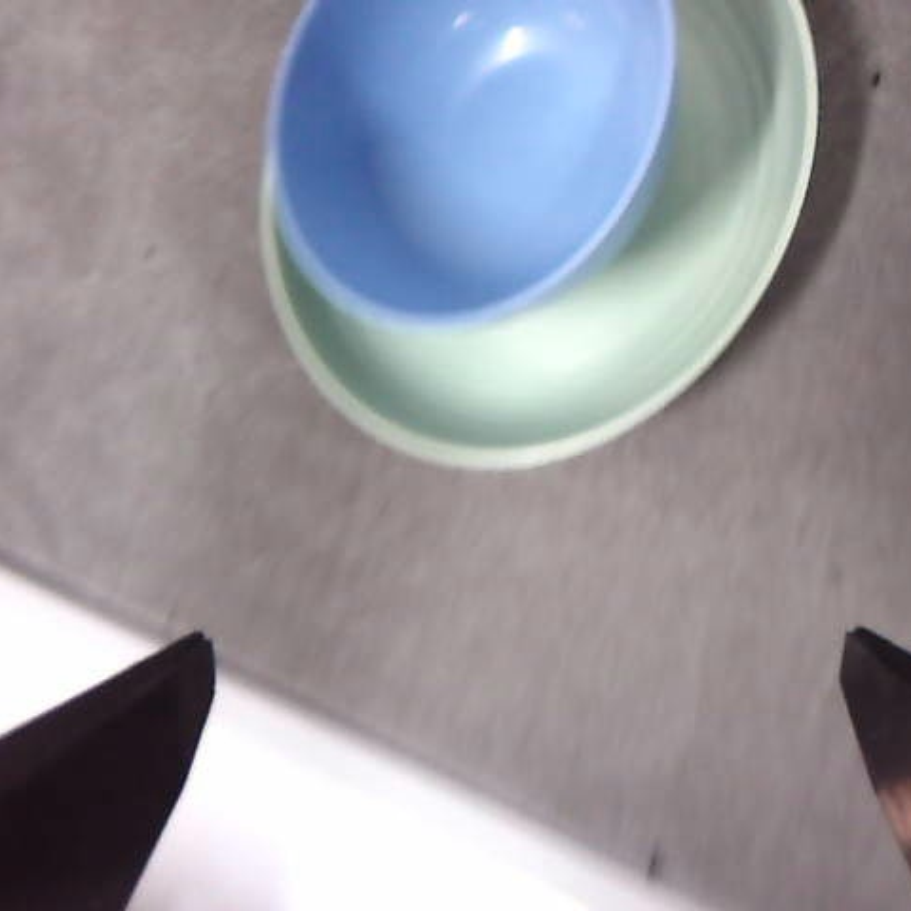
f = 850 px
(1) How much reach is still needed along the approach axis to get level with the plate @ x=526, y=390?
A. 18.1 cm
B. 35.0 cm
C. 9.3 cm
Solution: A
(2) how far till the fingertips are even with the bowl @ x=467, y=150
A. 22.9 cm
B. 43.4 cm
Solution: A
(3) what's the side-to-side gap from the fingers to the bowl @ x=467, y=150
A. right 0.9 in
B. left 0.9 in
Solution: B
